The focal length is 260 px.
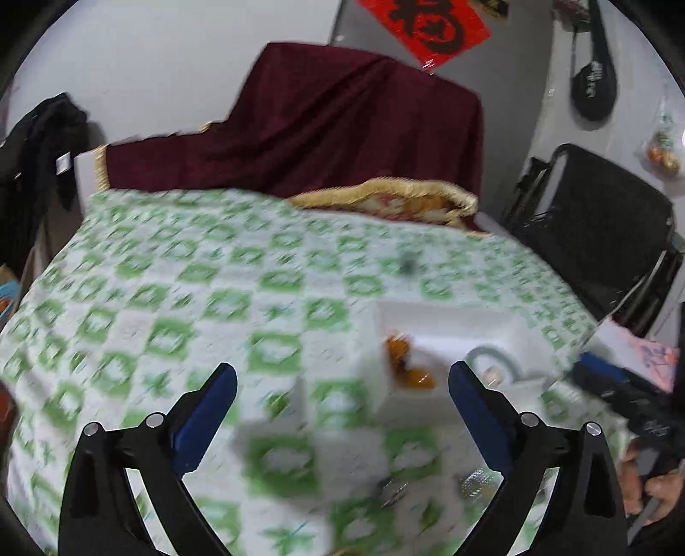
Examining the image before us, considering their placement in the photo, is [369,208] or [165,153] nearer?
[165,153]

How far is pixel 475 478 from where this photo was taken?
0.142 metres

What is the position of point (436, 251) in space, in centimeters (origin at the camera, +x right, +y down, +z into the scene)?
(15.4, -6.6, 41.4)

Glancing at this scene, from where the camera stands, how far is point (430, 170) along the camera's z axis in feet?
1.382

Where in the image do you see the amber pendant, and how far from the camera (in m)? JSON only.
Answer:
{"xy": [416, 378], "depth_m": 0.198}

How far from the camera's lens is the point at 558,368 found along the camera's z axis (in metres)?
0.247

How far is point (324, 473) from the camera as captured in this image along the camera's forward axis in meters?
0.139

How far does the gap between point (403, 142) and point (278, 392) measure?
411 mm

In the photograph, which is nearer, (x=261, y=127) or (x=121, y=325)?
(x=121, y=325)

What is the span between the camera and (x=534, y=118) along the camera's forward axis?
623 millimetres

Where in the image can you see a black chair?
[599,240]

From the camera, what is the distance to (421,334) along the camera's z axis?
253 millimetres

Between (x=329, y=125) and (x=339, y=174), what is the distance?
0.091 metres

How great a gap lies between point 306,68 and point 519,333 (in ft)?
1.542

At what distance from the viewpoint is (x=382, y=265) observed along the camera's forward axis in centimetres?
34.3

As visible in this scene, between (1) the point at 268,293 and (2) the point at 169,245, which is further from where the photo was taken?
(2) the point at 169,245

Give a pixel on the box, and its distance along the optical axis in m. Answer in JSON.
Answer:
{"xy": [445, 324], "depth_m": 0.248}

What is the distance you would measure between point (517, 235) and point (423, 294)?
2.160 ft

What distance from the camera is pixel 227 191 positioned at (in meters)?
0.366

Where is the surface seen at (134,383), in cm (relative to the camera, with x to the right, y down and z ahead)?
(-16.0, 7.1, 14.6)
